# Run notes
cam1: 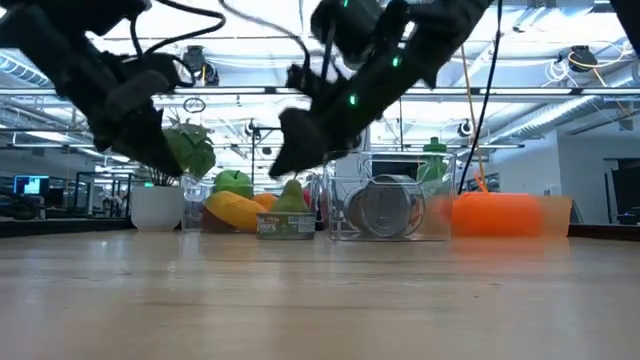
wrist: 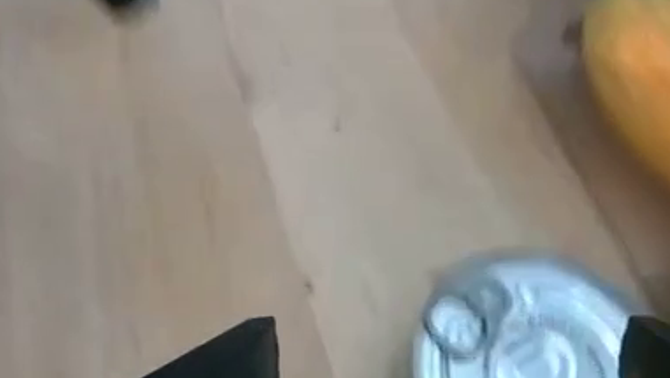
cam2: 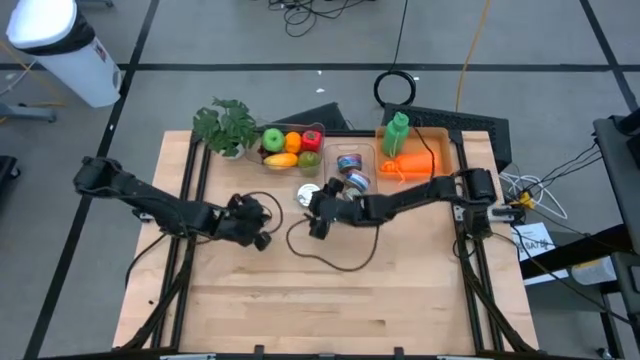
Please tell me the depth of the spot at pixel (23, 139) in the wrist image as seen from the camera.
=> 24.0 cm, roughly.
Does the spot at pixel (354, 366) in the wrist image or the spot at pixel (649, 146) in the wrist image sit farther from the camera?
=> It would be the spot at pixel (649, 146) in the wrist image.
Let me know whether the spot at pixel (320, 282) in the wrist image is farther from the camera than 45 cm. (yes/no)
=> No.
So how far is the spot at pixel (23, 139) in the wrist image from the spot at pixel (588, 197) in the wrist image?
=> About 24.9 cm.
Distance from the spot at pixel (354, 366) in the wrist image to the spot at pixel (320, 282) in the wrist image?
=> Just about 3.6 cm.
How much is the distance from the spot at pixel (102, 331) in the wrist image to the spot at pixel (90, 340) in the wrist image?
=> Best guess: 0.5 cm.
